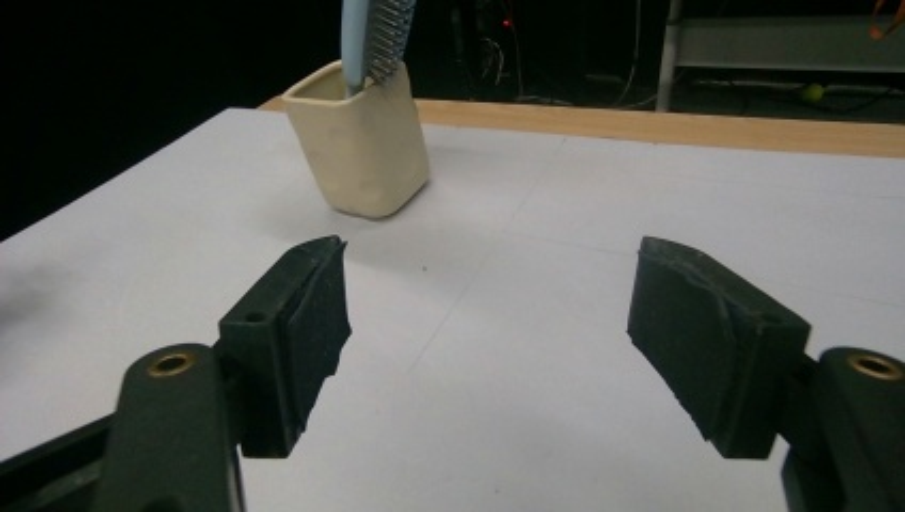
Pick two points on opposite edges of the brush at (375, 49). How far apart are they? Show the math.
Physical span ≈ 4.1 cm
Edges: (342, 49), (404, 49)
Span in the image = 404 - 342 = 62 px
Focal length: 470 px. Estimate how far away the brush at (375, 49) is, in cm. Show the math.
Distance = focal length · physical span / span in the image = 470 · 4.1 / 62 = 31.1 cm
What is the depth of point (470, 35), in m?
1.850
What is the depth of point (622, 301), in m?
0.283
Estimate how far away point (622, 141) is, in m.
0.419
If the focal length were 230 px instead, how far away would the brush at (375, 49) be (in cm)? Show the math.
Distance = focal length · physical span / span in the image = 230 · 4.1 / 62 = 15.2 cm
